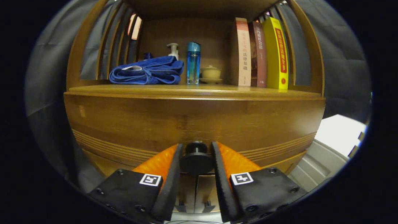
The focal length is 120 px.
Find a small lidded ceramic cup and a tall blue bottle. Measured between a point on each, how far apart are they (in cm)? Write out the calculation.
Small lidded ceramic cup: pixel (211, 73), depth ≈ 43.5 cm
Tall blue bottle: pixel (193, 62), depth ≈ 45.3 cm
Gap in the image plane ≈ 8.7 cm
Depth gap = 45.3 - 43.5 = 1.8 cm
Distance = sqrt(gap in the image plane^2 + depth gap^2) = sqrt(8.7^2 + 1.8^2) = 8.9 cm
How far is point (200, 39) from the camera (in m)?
0.50
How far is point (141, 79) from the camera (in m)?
0.27
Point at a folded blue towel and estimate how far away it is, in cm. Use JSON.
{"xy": [148, 71], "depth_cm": 25.4}
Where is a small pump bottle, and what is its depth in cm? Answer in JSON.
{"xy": [173, 50], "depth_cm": 46.8}
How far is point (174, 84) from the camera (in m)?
0.30
